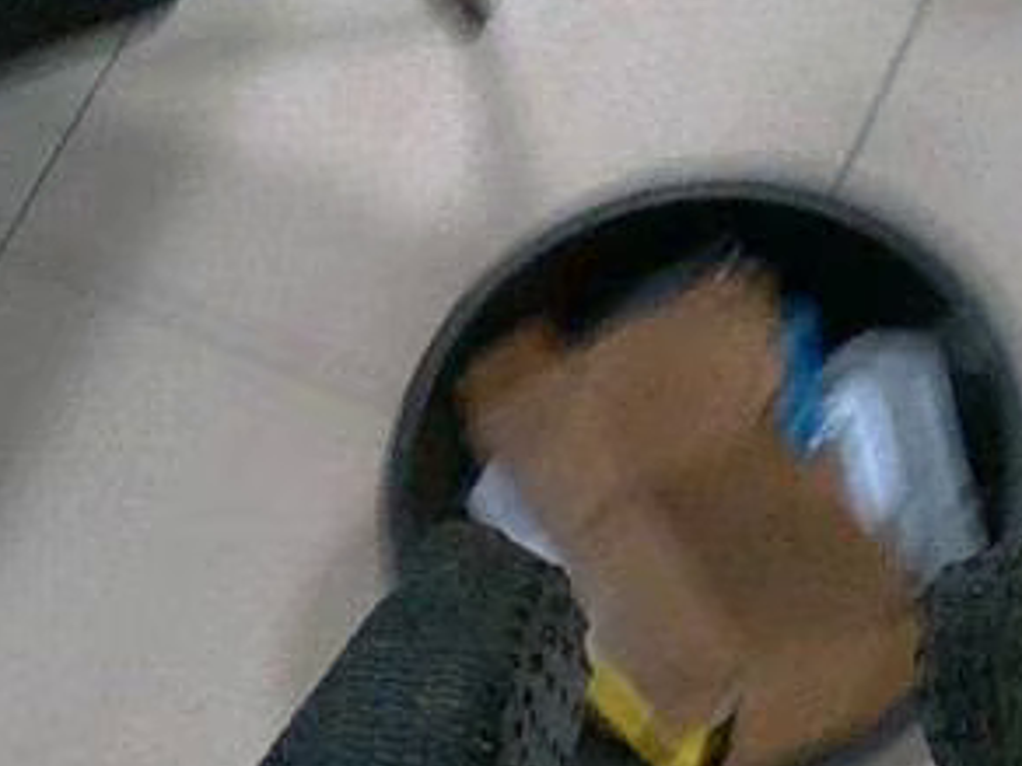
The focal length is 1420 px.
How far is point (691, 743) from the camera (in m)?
0.570
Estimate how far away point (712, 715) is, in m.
0.567
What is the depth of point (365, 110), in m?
0.903
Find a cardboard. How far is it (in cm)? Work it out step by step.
Position in the image: (736, 589)
Opposite edges: (606, 328), (803, 754)
Apparent size = sqrt((803 - 606)^2 + (754 - 328)^2) = 469 px
Real size: about 18.6 cm
Distance = focal length * real size / apparent size = 1420 * 18.6 / 469 = 56.3 cm
